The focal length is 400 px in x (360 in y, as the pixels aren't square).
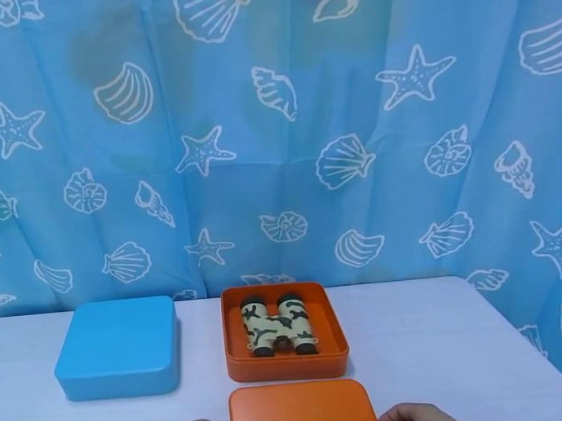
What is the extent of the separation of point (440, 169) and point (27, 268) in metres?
0.77

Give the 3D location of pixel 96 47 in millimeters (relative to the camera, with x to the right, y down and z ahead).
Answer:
(-253, -253, 542)

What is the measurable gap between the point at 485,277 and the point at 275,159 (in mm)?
515

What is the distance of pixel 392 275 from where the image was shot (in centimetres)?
87.1

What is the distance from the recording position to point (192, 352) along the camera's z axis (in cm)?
66.3

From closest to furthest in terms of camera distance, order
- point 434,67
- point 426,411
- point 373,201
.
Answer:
point 426,411 < point 434,67 < point 373,201

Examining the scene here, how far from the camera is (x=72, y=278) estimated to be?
72.6 cm

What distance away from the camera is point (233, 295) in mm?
737

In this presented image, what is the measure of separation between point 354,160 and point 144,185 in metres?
0.35

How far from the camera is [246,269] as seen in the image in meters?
0.79

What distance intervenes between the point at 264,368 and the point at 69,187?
0.46m

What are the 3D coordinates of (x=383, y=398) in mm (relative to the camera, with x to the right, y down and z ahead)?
(135, 280, 570)

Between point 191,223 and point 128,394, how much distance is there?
0.33 metres

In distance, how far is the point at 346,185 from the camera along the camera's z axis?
2.416 feet

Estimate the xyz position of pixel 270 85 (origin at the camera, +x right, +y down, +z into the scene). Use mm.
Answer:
(-18, -200, 619)

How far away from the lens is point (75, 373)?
0.54m

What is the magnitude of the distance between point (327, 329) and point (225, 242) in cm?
24.4

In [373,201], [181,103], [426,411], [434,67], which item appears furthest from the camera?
[373,201]

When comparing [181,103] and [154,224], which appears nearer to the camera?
[181,103]

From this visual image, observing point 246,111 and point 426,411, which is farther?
point 246,111

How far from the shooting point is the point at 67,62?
0.55 metres

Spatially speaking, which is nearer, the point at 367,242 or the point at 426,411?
the point at 426,411

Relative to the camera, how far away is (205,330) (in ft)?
2.34
